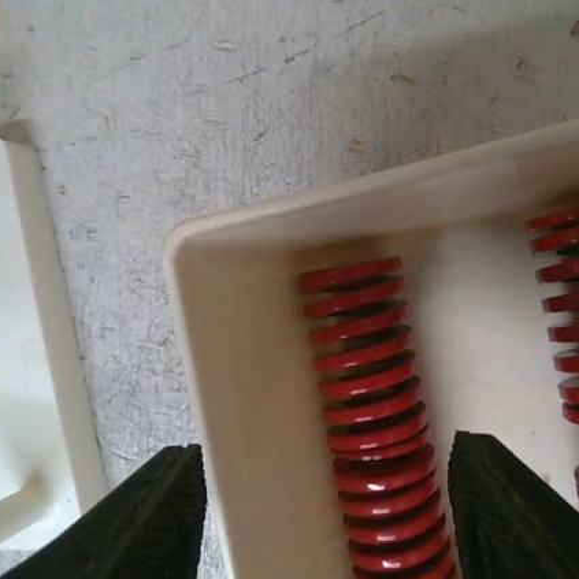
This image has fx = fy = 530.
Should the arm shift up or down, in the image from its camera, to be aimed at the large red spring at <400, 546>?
down
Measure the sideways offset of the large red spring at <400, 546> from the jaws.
right: 22mm
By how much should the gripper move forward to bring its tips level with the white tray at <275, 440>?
around 26mm
